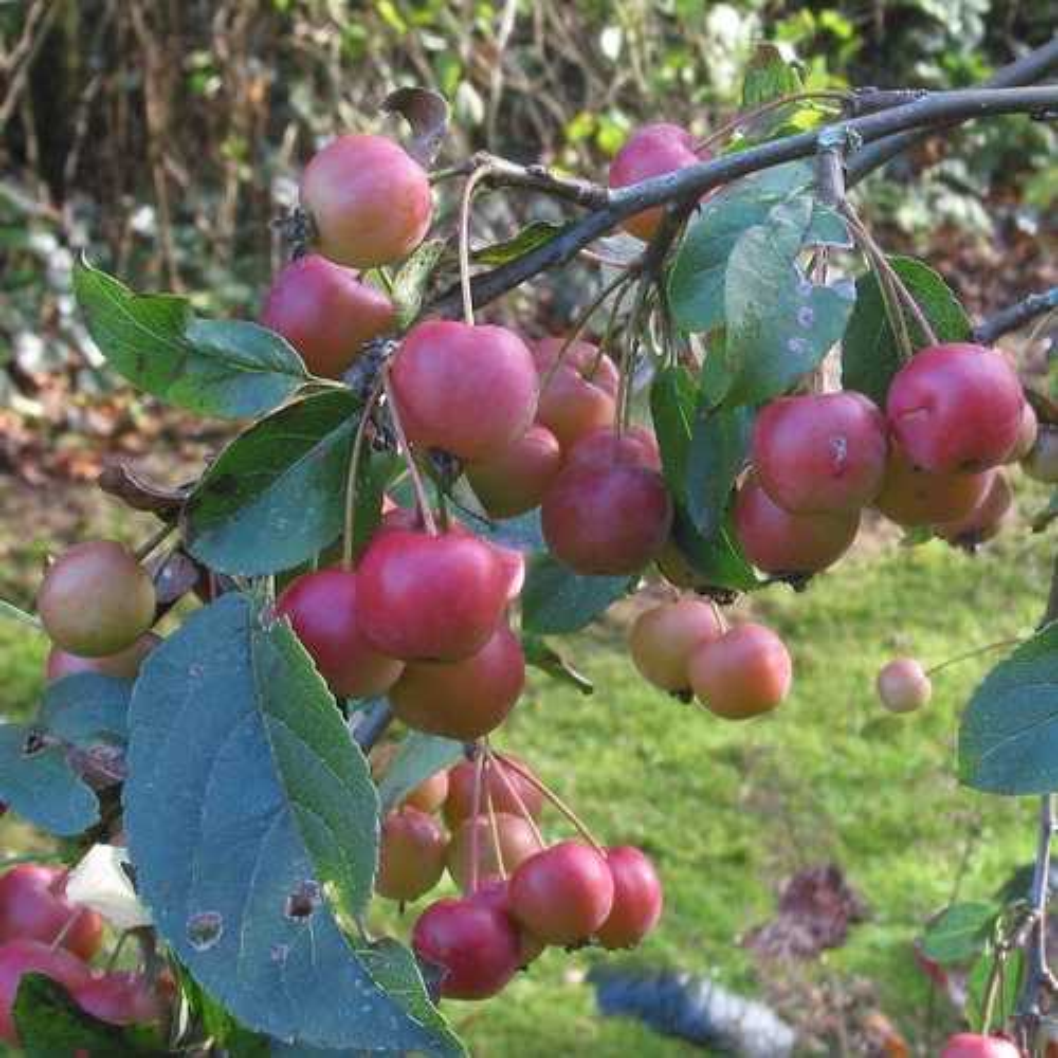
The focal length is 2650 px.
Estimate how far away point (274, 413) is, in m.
0.536
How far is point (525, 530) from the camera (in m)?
0.696
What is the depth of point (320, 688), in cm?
51.7
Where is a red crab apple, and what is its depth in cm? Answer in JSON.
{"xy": [432, 593], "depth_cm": 50.7}
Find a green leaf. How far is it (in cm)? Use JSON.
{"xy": [187, 350], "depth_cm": 55.4}
